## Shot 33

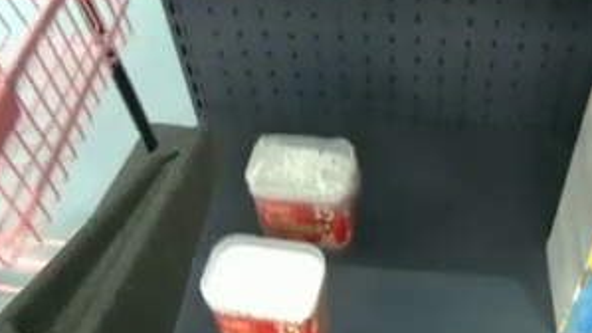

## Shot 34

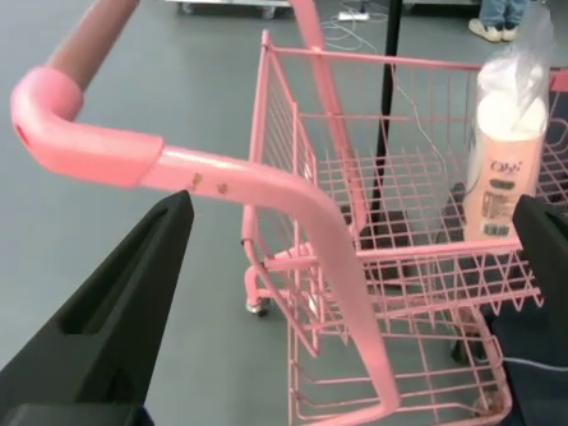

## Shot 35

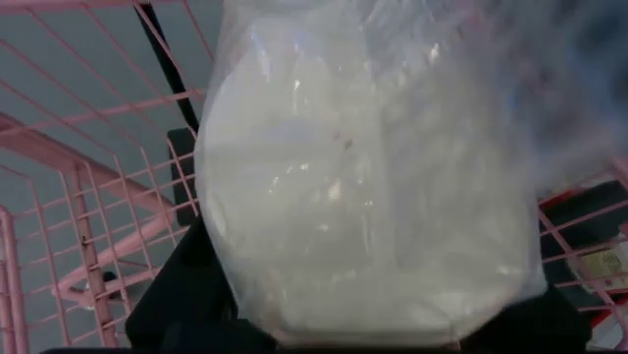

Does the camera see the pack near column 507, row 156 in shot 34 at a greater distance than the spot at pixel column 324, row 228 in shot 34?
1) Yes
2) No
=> 1) Yes
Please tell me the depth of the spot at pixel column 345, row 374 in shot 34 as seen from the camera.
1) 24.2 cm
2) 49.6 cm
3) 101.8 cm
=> 3) 101.8 cm
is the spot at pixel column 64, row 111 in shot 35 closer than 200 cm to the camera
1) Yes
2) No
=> 1) Yes
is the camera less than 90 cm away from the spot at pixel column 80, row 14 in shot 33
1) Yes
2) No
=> 1) Yes
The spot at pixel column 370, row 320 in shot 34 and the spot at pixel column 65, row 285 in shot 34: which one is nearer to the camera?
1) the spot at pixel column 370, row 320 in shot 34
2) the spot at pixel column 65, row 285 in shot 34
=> 1) the spot at pixel column 370, row 320 in shot 34
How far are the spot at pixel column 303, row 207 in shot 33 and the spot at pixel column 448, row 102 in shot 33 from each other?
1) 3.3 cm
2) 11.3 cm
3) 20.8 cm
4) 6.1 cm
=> 3) 20.8 cm
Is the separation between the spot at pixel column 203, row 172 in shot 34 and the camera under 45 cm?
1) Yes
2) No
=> 1) Yes
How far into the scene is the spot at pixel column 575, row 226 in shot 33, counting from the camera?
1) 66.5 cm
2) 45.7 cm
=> 2) 45.7 cm
